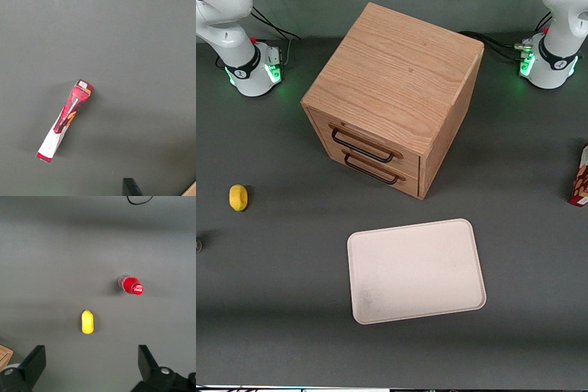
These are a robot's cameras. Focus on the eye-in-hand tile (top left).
1. What's the camera's distance to the red cookie box at 64,121? (Unit: mm) Return JSON.
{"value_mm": 515}
2. Give me the direct distance from point 10,184 to point 48,164. (Unit: mm) Return JSON.
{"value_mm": 155}
3. Camera-to-point 109,32 range? (Unit: mm) Return JSON.
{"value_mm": 550}
4. Identify whichever of point 88,32 and point 48,164 lies farther from the camera. Return JSON.
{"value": "point 48,164"}
5. Can you measure point 109,32 to the red cookie box at 64,121? (Unit: mm) Return JSON.
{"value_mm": 247}
6. Compute the norm of the vector from point 66,46 to point 97,86. (Unit: mm) Return JSON.
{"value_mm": 134}
7. How far off is point 70,166 from point 88,32? (Unit: mm) Return JSON.
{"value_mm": 390}
8. From the camera, how far is point 10,184? (Unit: mm) Return JSON.
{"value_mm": 654}
